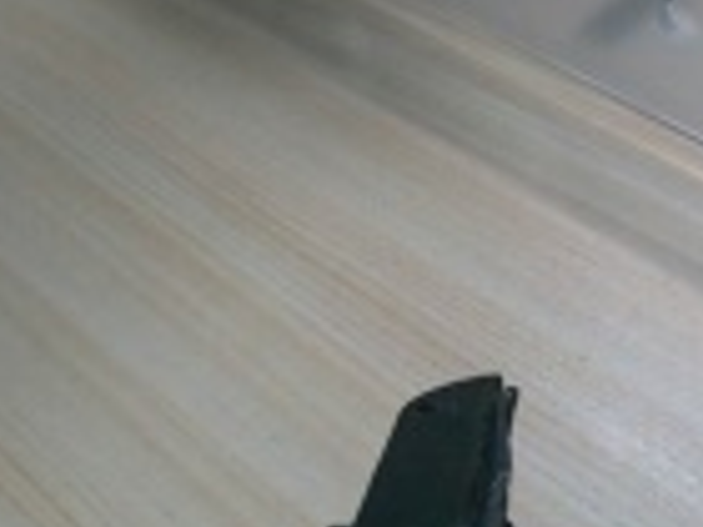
What's the depth of point (680, 148) in this frame in millimeters?
231
What's the depth of point (17, 133) in this frame in millimeters?
290
What's the depth of point (534, 348) in this frame in millimeters?
207
What's the depth of point (489, 158) in this frame in millimeters?
244
What's the depth of point (640, 454) in this frame in millimeters?
185
